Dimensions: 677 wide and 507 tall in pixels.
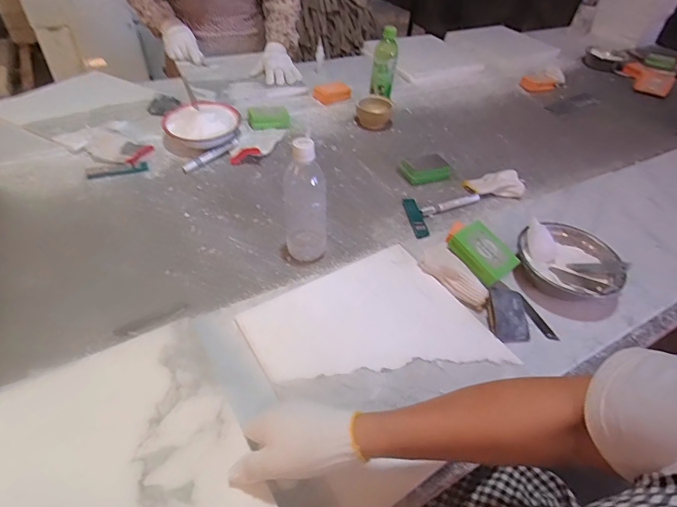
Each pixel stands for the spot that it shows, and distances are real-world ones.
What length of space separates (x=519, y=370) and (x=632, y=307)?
10.16 inches

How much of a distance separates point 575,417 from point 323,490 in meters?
0.262

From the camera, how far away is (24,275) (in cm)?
59.5

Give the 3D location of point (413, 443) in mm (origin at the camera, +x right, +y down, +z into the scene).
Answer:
(66, 167, 348)

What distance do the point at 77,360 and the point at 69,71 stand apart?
2360 mm

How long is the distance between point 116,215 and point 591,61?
65.25 inches

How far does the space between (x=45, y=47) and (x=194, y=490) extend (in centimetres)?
266.5

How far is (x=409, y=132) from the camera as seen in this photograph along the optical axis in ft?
3.296

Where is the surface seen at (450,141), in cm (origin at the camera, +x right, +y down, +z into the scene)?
(28.1, -28.3, 99.4)

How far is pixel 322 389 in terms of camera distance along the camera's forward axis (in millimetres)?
489

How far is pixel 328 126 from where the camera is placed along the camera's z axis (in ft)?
3.261

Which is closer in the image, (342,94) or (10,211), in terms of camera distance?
(10,211)

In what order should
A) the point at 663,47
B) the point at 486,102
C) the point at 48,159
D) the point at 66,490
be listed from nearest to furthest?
the point at 66,490
the point at 48,159
the point at 486,102
the point at 663,47

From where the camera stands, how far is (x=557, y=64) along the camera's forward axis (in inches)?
55.53

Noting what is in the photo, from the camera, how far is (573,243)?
0.695 metres

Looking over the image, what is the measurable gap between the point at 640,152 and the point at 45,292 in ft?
4.291

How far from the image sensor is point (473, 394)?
1.165 feet

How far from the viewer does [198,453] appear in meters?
0.408

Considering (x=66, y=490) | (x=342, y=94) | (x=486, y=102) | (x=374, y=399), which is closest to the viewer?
(x=66, y=490)

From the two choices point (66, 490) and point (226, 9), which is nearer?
point (66, 490)

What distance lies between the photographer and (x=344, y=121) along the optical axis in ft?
3.330

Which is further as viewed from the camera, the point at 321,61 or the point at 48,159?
the point at 321,61

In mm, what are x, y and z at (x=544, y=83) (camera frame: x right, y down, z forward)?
(685, -564, 1309)
